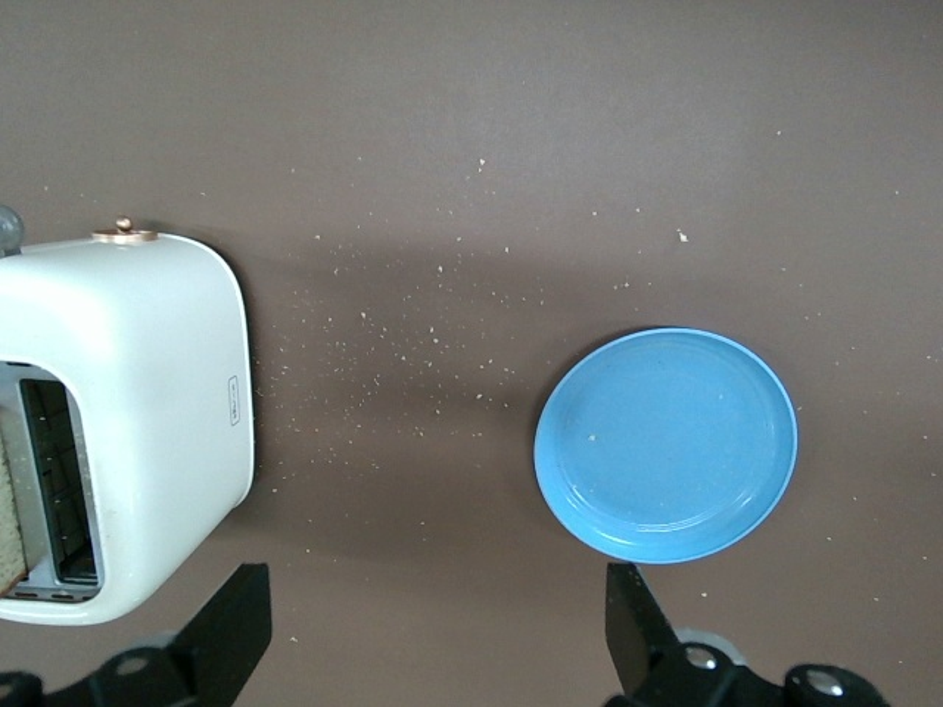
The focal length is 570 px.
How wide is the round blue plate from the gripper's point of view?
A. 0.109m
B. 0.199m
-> B
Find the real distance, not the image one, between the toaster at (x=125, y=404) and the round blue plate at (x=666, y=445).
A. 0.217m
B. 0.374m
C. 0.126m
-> B
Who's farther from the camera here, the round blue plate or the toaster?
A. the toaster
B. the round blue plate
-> B
